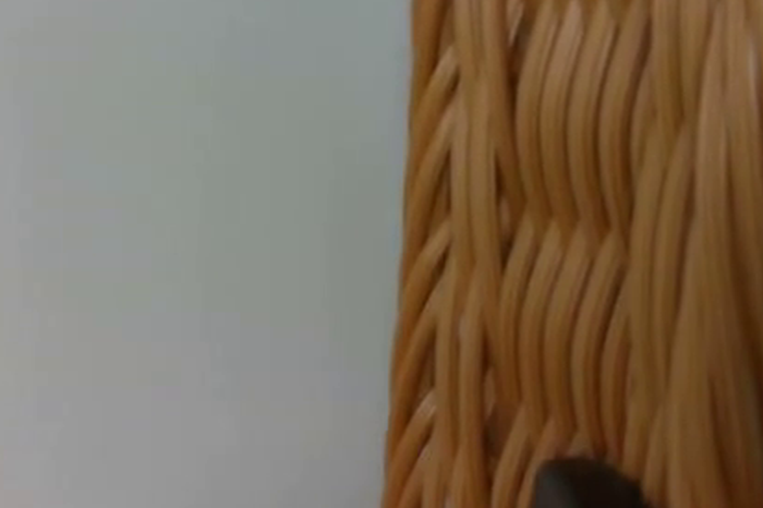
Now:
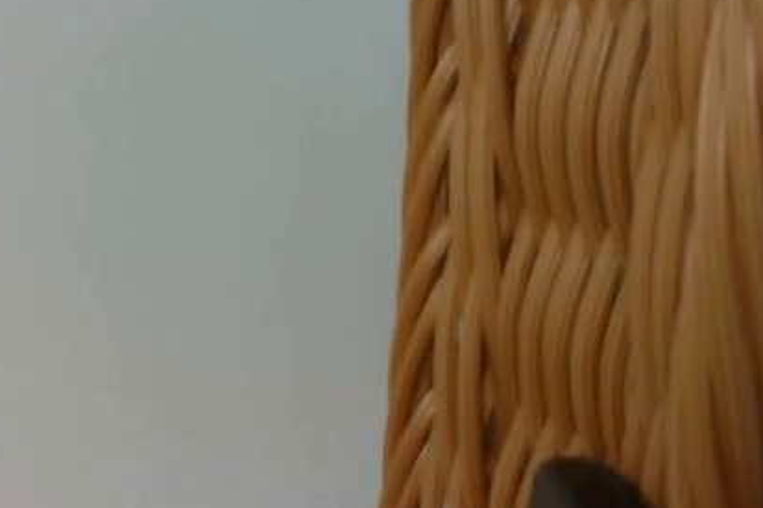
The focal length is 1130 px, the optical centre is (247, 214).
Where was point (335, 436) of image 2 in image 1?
[262, 234]
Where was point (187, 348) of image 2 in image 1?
[104, 138]
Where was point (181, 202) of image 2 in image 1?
out of view
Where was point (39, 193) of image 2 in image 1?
out of view
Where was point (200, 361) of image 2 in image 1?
[118, 152]
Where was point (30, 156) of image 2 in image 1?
out of view
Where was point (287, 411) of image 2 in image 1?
[212, 206]
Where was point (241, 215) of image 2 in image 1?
out of view
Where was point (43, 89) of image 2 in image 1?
out of view
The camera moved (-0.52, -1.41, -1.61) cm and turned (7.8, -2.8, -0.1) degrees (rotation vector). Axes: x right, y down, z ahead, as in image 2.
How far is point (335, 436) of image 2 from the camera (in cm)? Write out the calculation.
In image 1: (262, 234)
Lens distortion: small
Corrected for the turn = (262, 234) rotated by (-7.8, 2.8, 0.1) degrees = (318, 390)
Disparity in y = 390 − 436 = -46 px
Pixels from centre = 390 − 214 = 176 px
Depth = (focal length × move down − pixels from centre × move ahead) / disparity = (1130 × (-1.41) − 176 × (-1.61)) / (-46) = (-1593.3 − (-283.36)) / (-46) = -1309.94 / (-46) = 28.5 cm
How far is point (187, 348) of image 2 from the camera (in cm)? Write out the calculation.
In image 1: (104, 138)
Lens distortion: small
Corrected for the turn = (104, 138) rotated by (-7.8, 2.8, 0.1) degrees = (160, 292)
Disparity in y = 292 − 348 = -56 px
Pixels from centre = 292 − 214 = 78 px
Depth = (focal length × move down − pixels from centre × move ahead) / disparity = (1130 × (-1.41) − 78 × (-1.61)) / (-56) = (-1593.3 − (-125.58)) / (-56) = -1467.72 / (-56) = 26.2 cm
